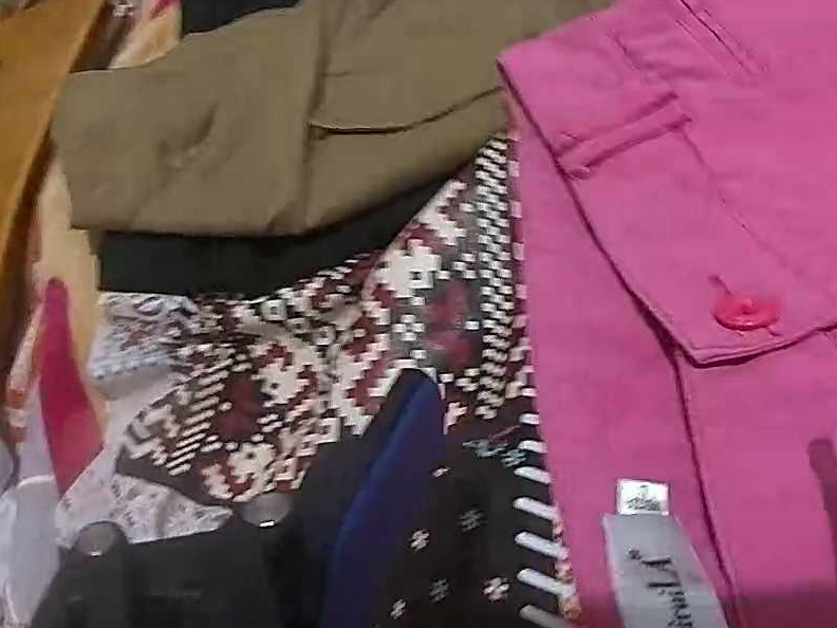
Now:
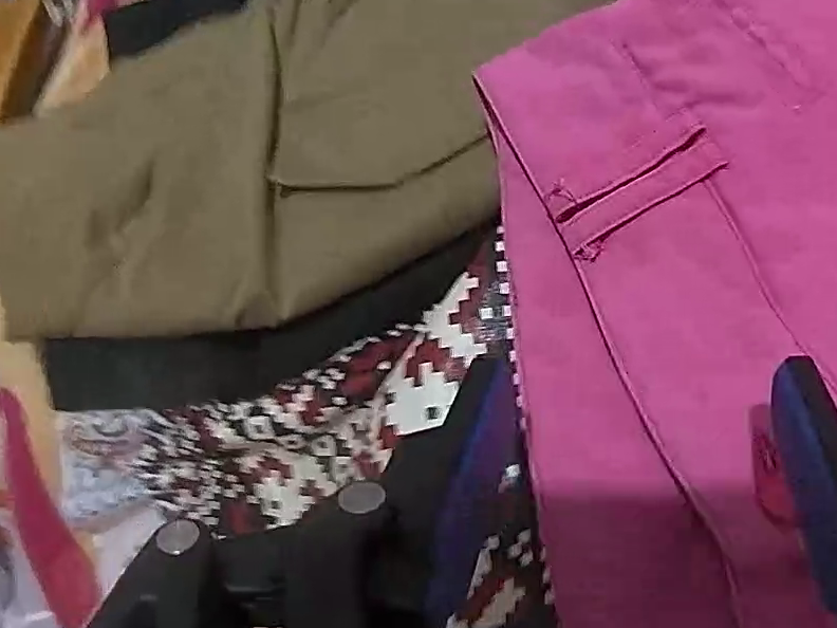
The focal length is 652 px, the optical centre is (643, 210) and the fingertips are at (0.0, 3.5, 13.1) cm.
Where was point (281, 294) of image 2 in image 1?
[309, 209]
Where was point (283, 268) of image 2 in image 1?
[314, 189]
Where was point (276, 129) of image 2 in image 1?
[320, 89]
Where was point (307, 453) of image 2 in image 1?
[309, 340]
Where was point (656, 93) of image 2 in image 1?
[639, 70]
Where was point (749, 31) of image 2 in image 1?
[712, 29]
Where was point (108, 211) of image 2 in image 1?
[172, 141]
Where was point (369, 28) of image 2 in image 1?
[401, 21]
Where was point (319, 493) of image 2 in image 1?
[313, 377]
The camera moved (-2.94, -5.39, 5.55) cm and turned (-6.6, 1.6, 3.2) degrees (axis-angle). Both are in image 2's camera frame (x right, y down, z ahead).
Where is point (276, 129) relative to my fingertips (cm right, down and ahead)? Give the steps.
In image 1: (320, 89)
Lens distortion: significant, but it mostly cancels in the depth
With the camera's turn undone = (320, 89) rotated by (6.6, -1.6, -3.2) degrees = (279, 27)
Disparity in y = 27 - 129 = -102 px
Pixels from centre = 27 - 210 = -183 px
Depth = (focal length * move down - pixels from centre * move ahead) / disparity = (652 * (-5.39) - (-183) * 5.55) / (-102) = (-3514.28 - (-1015.65)) / (-102) = -2498.63 / (-102) = 24.5 cm
Right of the camera ~ -15.7 cm
Down from the camera ~ -3.4 cm
From the fingertips = (right, down, depth) - fingertips = (-15.7, -3.4, 24.5) - (0.0, 3.5, 13.1) = (-15.7, -6.9, 11.4) cm
Would closing now pinch that exact spot? no
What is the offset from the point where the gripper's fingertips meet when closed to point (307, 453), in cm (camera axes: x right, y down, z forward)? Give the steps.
In image 1: (309, 340)
Lens distortion: too large to triangulate
Estimated depth ~ 21.1 cm
Right of the camera ~ -12.8 cm
Down from the camera ~ 9.2 cm
From the fingertips = (right, down, depth) - fingertips = (-12.8, 9.2, 21.1) - (0.0, 3.5, 13.1) = (-12.8, 5.7, 8.0) cm
Would closing now pinch that exact spot? no
